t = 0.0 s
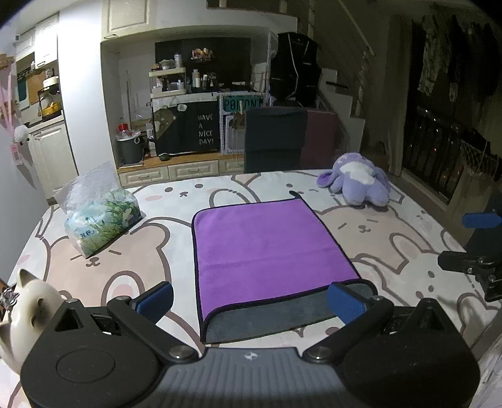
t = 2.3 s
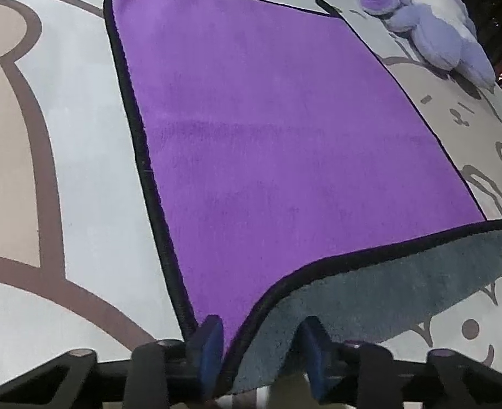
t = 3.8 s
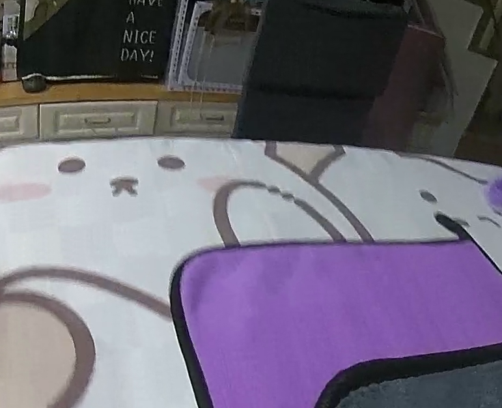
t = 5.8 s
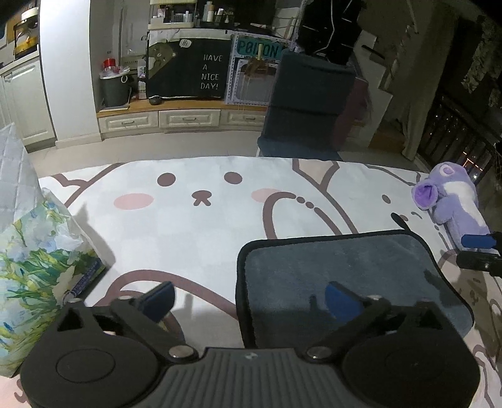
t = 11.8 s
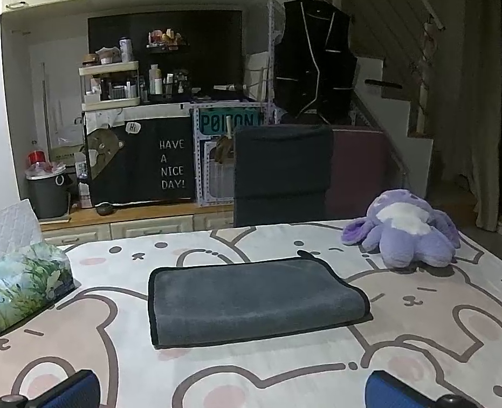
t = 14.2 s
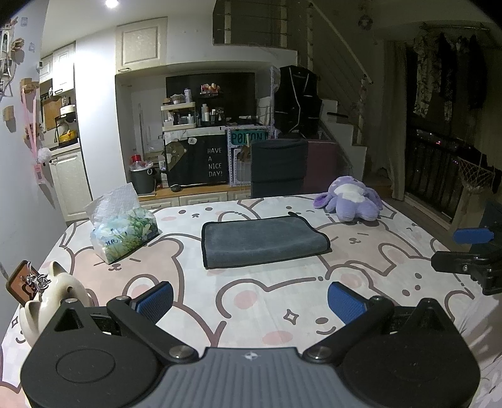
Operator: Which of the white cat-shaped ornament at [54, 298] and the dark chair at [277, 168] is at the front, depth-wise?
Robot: the white cat-shaped ornament
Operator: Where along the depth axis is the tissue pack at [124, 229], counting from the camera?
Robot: approx. 20.7 in
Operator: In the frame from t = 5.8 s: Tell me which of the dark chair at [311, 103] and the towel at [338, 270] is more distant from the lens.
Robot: the dark chair
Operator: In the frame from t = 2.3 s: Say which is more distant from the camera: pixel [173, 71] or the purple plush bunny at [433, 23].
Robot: the purple plush bunny at [433, 23]
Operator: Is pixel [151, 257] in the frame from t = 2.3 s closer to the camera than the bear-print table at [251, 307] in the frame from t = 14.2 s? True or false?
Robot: true
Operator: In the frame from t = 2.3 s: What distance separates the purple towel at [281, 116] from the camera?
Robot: approx. 11.2 in
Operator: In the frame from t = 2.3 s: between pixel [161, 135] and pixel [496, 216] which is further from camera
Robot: pixel [496, 216]
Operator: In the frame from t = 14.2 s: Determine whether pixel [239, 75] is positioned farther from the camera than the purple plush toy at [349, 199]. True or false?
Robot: true
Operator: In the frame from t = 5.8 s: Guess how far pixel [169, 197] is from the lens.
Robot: approx. 10.8 in
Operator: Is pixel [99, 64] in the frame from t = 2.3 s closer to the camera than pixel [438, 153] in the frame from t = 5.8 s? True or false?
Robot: true
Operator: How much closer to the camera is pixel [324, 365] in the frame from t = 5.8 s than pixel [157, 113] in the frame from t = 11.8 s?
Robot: 85.3 in
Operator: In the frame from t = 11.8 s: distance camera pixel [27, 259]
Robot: approx. 20.9 in
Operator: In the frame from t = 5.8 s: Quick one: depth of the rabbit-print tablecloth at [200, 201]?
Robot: approx. 11.0 in
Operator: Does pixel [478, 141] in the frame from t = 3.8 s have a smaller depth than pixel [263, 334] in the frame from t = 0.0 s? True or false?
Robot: false
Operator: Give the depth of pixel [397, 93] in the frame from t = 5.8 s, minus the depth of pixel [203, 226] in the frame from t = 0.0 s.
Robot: 60.6 in
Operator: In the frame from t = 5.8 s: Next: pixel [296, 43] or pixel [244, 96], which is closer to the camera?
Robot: pixel [296, 43]
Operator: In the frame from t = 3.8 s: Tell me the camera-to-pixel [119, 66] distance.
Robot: approx. 76.2 in
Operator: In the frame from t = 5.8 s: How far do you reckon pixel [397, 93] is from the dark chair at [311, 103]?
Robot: approx. 86.0 in
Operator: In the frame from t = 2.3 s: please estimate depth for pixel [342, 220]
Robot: approx. 9.9 in
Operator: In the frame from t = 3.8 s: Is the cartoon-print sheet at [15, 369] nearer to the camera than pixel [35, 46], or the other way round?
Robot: the cartoon-print sheet at [15, 369]
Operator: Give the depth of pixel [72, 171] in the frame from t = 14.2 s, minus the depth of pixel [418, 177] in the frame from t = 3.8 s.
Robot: 52.1 in
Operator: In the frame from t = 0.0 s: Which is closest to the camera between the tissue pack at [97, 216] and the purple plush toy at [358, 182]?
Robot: the tissue pack
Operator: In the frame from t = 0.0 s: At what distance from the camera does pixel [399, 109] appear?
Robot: approx. 89.6 in
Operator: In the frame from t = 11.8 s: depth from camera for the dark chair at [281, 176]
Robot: approx. 59.3 in
